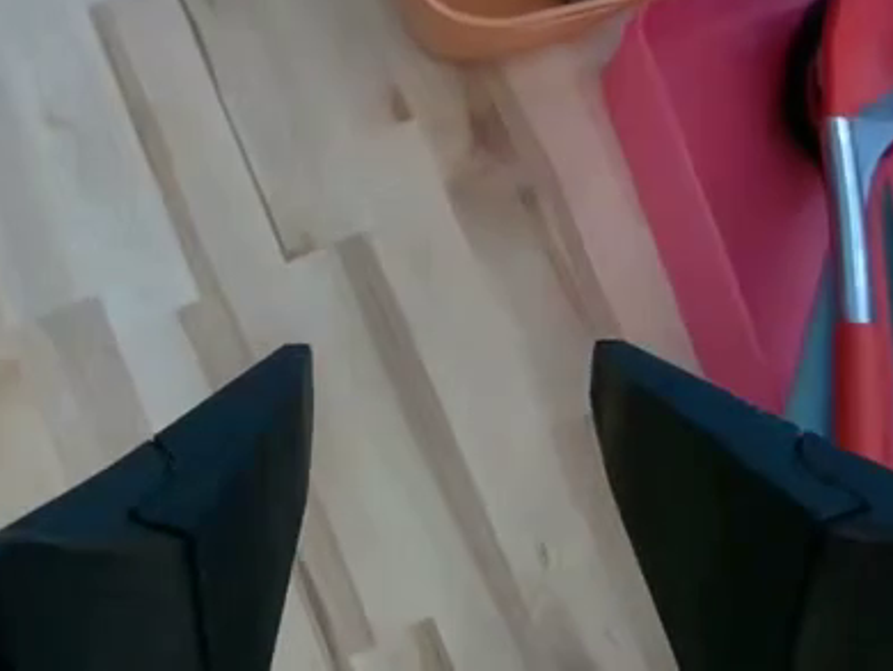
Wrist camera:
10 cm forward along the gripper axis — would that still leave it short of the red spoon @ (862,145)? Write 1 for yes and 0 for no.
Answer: 1
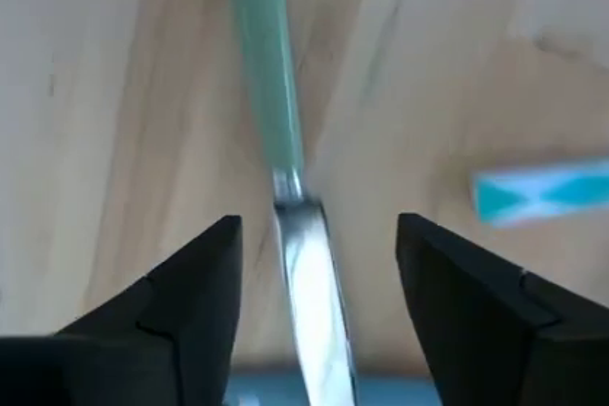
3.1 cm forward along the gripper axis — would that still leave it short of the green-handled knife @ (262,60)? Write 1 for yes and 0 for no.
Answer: 1
